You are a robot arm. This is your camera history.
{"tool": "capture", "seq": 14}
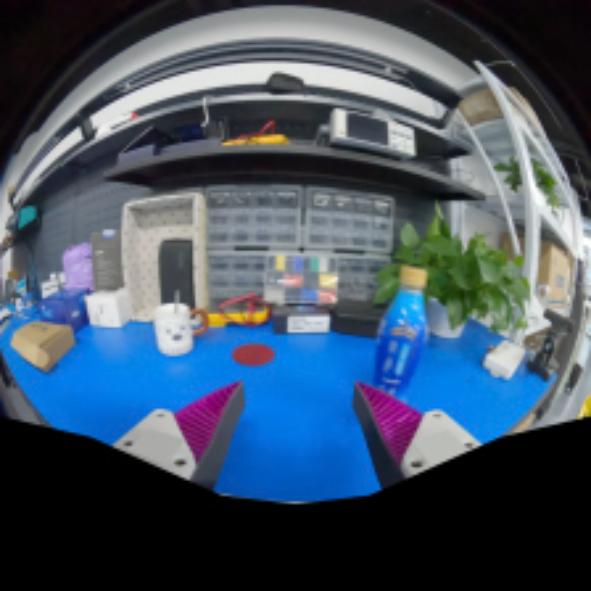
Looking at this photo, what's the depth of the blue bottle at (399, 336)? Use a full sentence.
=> The blue bottle at (399, 336) appears at a camera distance of 0.232 meters.
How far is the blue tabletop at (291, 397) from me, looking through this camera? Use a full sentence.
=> The camera is separated from the blue tabletop at (291, 397) by 0.349 meters.
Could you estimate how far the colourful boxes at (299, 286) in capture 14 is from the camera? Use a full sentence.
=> The photo places the colourful boxes at (299, 286) in capture 14 at a depth of 0.619 meters.
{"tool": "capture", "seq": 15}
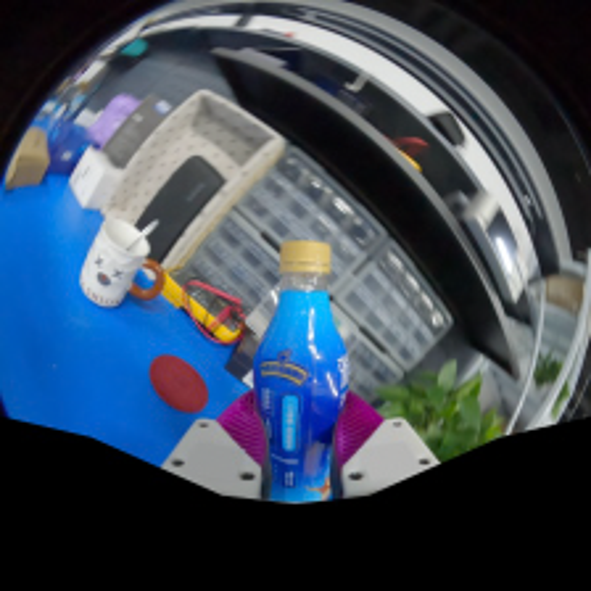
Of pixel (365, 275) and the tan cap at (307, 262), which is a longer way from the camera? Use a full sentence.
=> Looking at pixel (365, 275) and the tan cap at (307, 262), the one further back is pixel (365, 275).
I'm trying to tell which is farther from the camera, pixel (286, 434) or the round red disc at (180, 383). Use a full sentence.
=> In this photo, of pixel (286, 434) and the round red disc at (180, 383), the more distant one is the round red disc at (180, 383).
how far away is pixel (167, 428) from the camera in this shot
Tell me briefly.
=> The camera depth at pixel (167, 428) is 0.185 meters.
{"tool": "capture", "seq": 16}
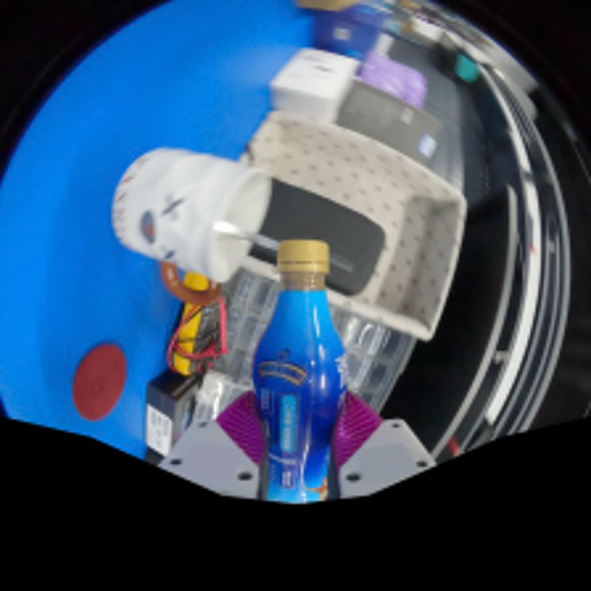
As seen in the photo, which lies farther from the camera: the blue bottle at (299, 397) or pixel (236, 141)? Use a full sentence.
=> Of the blue bottle at (299, 397) and pixel (236, 141), the one with the larger depth is pixel (236, 141).
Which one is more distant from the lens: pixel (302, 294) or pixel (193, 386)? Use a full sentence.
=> From the camera's viewpoint, the farther of pixel (302, 294) and pixel (193, 386) is pixel (193, 386).
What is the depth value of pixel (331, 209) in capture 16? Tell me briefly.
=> Pixel (331, 209) in capture 16 is at a depth of 0.285 meters.
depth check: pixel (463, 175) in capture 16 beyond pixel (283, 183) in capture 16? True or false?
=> True.
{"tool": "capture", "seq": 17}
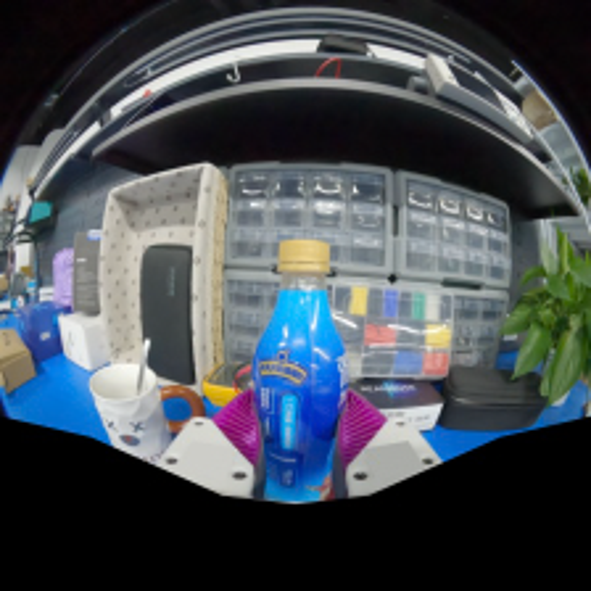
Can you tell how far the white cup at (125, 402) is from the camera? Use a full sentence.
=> In camera coordinates, the white cup at (125, 402) has a depth of 0.135 meters.
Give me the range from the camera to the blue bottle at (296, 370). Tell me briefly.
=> The blue bottle at (296, 370) sits 0.100 meters from the camera.
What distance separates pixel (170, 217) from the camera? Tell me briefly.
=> The camera is separated from pixel (170, 217) by 0.366 meters.
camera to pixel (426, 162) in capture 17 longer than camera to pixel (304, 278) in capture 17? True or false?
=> True.
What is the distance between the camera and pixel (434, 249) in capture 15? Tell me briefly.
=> The camera depth at pixel (434, 249) in capture 15 is 0.440 meters.
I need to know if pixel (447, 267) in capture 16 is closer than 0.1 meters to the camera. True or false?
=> False.
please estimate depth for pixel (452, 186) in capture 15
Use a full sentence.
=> The distance between the lens and pixel (452, 186) in capture 15 is 0.457 meters.
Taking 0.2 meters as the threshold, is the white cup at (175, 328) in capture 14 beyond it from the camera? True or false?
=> True.
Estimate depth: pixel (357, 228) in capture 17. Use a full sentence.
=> From where the picture was taken, pixel (357, 228) in capture 17 is about 0.348 meters away.
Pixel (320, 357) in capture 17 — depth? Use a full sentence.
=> In camera coordinates, pixel (320, 357) in capture 17 has a depth of 0.102 meters.
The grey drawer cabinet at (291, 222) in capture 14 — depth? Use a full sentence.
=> The grey drawer cabinet at (291, 222) in capture 14 is at a depth of 0.633 meters.
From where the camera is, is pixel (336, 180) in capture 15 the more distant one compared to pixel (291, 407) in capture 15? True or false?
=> True.
